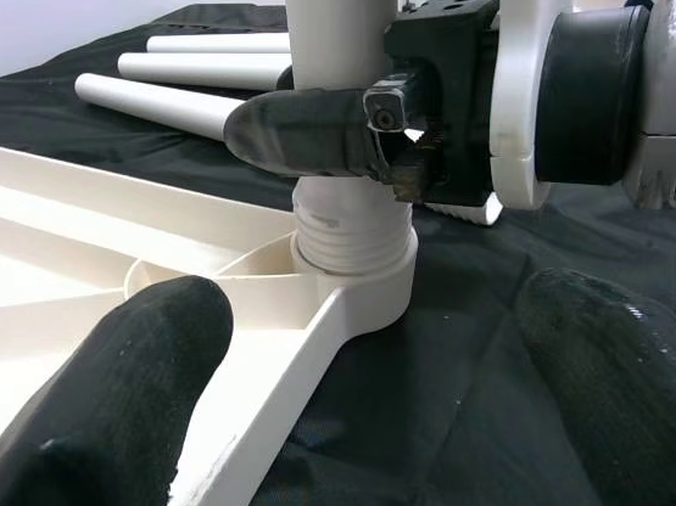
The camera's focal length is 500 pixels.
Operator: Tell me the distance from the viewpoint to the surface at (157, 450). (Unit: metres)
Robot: Somewhere near 0.066 metres.
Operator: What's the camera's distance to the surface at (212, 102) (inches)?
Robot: Around 14.0 inches.
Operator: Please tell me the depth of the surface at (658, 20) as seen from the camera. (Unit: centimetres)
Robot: The surface at (658, 20) sits about 11.2 centimetres away.
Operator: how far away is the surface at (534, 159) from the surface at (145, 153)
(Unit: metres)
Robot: I get 0.295 metres.
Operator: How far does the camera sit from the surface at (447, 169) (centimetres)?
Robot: 14.2 centimetres or so.
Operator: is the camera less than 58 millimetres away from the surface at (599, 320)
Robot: No
